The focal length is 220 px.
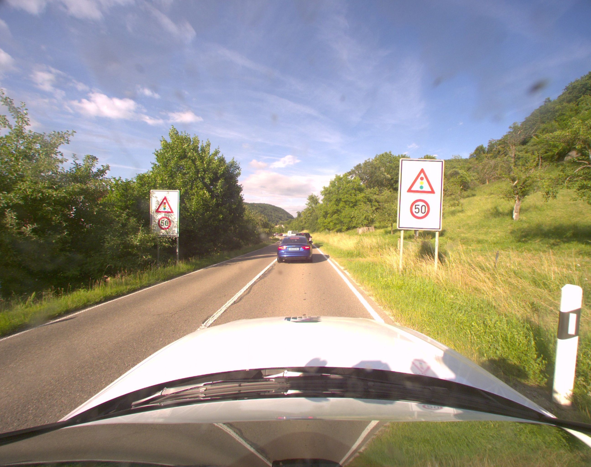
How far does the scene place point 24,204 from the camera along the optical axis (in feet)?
19.1

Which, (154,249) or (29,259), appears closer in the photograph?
(29,259)

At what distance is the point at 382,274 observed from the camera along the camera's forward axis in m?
6.59

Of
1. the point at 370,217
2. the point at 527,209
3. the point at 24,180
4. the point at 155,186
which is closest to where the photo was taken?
the point at 24,180

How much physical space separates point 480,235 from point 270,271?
50.1ft

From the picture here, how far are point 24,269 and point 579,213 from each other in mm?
27189

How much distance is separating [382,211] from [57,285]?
85.1ft

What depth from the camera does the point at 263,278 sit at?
7.30 meters

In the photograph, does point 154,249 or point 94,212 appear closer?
point 94,212

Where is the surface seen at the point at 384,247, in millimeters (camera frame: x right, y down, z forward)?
(5525, 1002, 14488)

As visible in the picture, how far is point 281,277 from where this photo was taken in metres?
7.63

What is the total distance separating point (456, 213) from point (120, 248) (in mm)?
36089

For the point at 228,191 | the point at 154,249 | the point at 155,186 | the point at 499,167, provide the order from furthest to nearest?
1. the point at 499,167
2. the point at 228,191
3. the point at 155,186
4. the point at 154,249

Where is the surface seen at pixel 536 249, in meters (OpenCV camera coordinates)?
(10.96, 0.80, 10.23)

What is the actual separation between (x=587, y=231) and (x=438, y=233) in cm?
1108

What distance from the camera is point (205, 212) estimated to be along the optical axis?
1369 cm

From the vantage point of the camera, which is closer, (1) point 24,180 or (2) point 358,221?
(1) point 24,180

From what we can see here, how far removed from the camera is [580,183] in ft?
25.8

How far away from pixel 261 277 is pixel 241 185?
11.4 metres

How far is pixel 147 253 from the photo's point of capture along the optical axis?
949 cm

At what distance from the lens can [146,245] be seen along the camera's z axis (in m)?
8.29

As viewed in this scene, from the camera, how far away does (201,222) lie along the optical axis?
41.2 feet

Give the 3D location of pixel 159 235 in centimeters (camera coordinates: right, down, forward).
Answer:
(-611, 14, 964)
